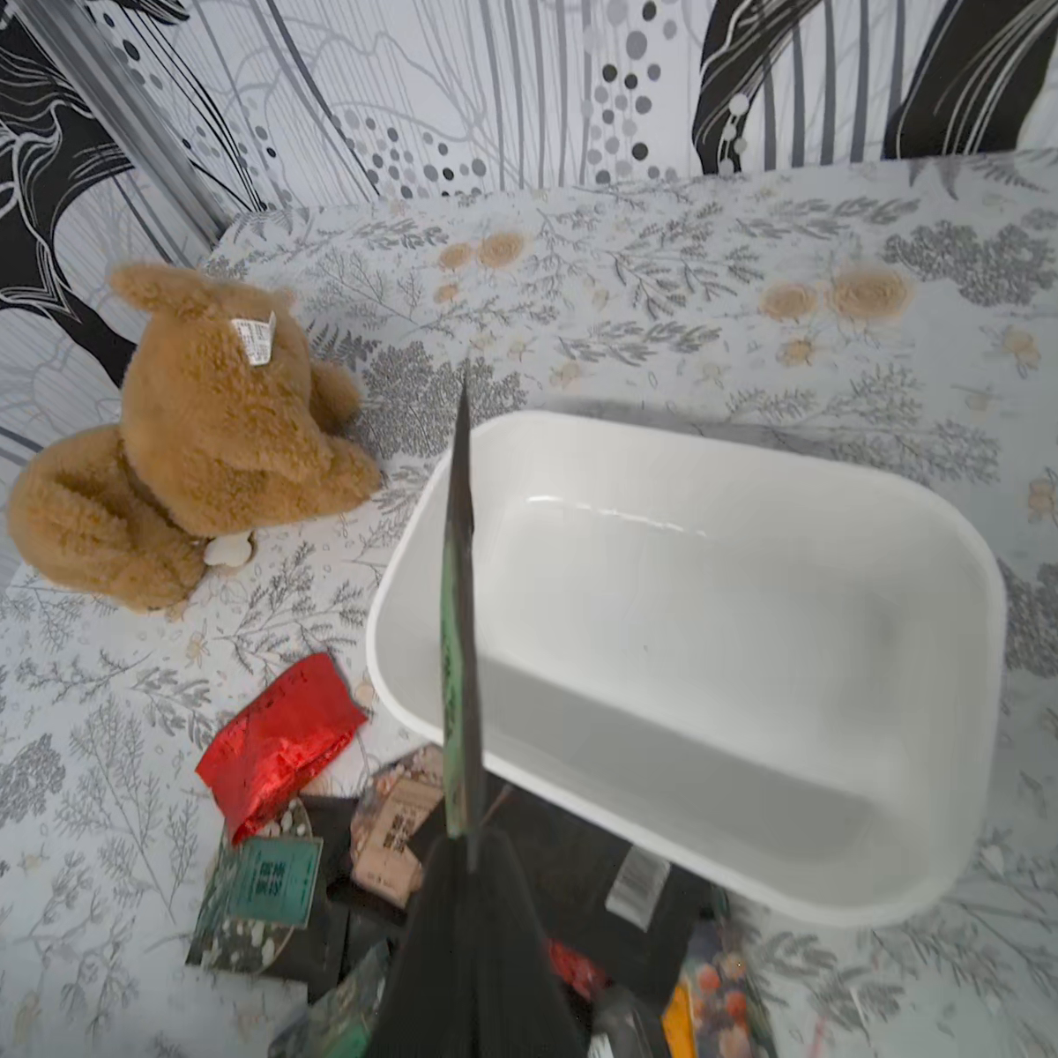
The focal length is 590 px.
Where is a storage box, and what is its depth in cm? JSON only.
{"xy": [686, 642], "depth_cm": 29.8}
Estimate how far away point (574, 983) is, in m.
0.219
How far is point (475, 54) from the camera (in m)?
0.443
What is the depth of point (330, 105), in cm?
51.9
